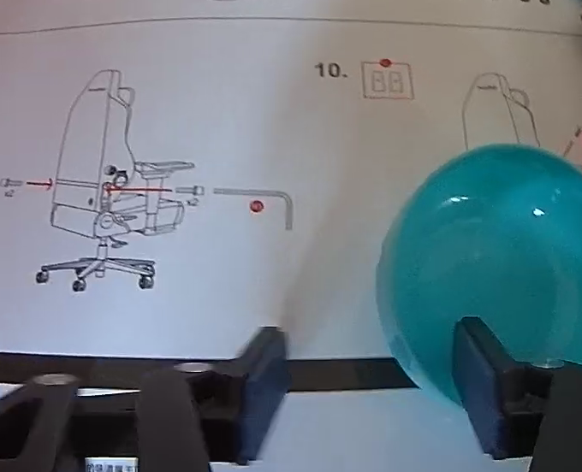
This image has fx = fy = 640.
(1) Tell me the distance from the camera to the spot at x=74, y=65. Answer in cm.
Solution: Close to 21.9 cm.
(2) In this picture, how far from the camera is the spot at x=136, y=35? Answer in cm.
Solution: Its depth is about 22.4 cm.
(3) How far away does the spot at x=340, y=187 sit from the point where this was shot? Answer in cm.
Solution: Approximately 20.0 cm.
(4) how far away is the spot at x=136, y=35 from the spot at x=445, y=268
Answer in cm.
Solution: Best guess: 14.4 cm.
